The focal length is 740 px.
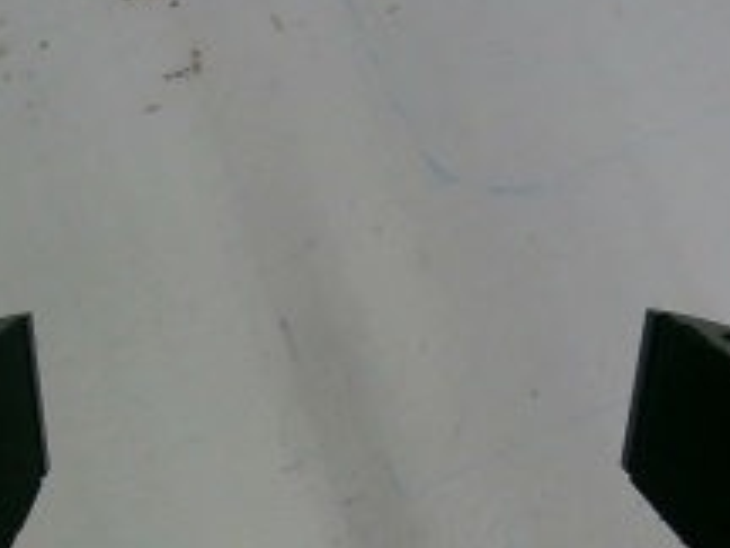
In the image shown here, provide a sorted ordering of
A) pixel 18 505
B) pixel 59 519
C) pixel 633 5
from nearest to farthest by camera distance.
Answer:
pixel 18 505
pixel 59 519
pixel 633 5

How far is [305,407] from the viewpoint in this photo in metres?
0.23

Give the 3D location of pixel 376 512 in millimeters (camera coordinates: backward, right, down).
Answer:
(-232, 3, 75)

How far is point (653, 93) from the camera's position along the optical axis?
26.3 cm

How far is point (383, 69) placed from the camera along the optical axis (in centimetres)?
25.5

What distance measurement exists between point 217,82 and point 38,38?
65 millimetres

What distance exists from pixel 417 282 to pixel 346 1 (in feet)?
0.33

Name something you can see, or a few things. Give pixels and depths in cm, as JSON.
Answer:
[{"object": "bare white cover", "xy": [302, 157], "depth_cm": 24.7}]

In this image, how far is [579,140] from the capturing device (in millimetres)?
258

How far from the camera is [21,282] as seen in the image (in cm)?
23.1

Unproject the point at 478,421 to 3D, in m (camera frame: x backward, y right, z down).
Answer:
(-0.239, 0.035, 0.047)

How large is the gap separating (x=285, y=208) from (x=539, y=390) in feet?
0.33

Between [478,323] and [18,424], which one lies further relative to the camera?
[478,323]

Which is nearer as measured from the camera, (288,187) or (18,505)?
(18,505)

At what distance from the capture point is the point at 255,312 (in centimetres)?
23.8

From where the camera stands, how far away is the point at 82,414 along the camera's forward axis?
226 millimetres

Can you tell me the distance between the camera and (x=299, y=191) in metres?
0.24

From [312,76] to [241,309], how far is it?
83 mm
